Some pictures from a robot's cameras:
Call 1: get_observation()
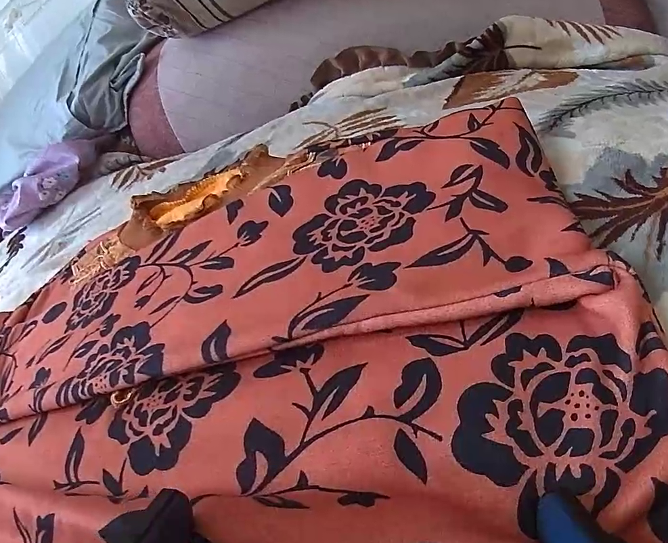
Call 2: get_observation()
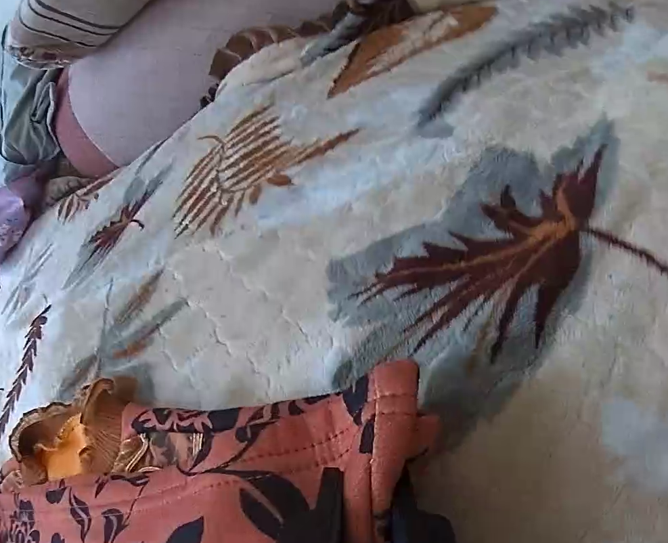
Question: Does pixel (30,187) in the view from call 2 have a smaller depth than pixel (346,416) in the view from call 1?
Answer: nope

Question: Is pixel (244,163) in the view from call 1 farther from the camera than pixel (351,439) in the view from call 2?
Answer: yep

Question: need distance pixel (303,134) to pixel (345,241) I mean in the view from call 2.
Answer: about 0.124 metres

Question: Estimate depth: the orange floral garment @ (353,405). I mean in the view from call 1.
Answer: about 0.134 metres

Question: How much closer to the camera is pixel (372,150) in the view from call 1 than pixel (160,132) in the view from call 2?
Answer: 0.249 metres

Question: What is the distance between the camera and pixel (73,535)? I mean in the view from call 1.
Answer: about 0.109 metres

